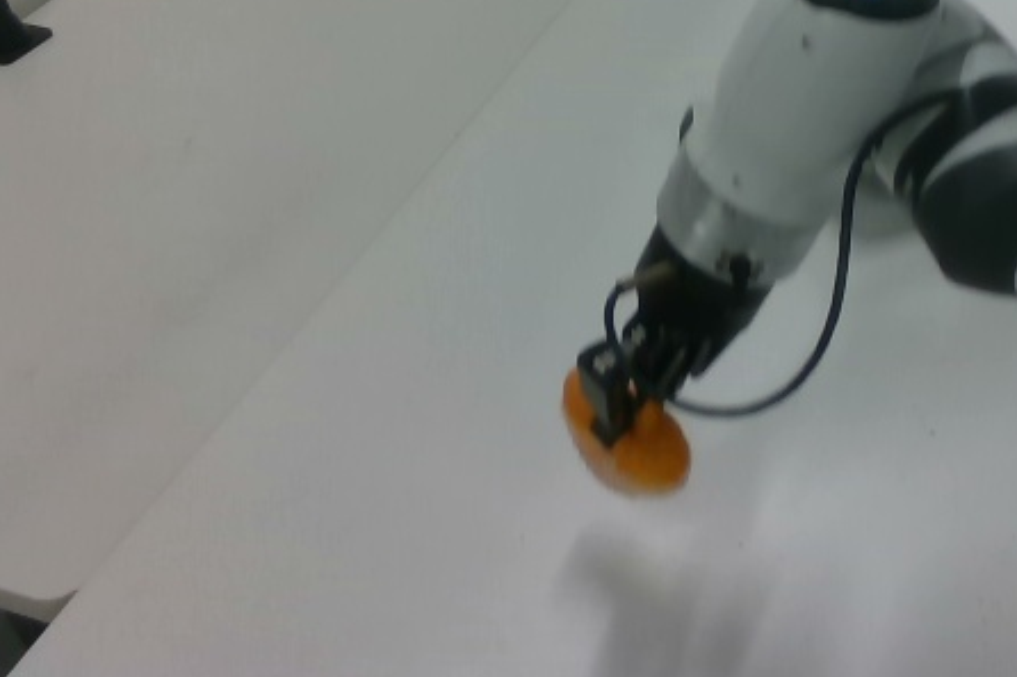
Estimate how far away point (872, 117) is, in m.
0.662
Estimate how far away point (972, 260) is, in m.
0.671
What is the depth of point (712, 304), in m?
0.743
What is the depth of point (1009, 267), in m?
0.664
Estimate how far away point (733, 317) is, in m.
0.754
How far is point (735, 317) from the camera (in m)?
0.754
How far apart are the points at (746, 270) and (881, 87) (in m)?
0.125
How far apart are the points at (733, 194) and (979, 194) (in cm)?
12.0
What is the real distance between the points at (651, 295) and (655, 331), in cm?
2.1
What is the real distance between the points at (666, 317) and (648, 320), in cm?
1.3
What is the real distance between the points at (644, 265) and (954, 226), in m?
0.178
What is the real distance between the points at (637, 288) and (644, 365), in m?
0.047
